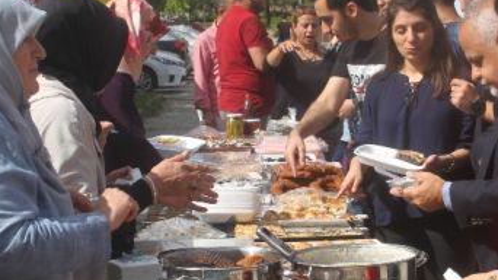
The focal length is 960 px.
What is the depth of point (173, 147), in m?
5.410
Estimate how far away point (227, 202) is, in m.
3.893
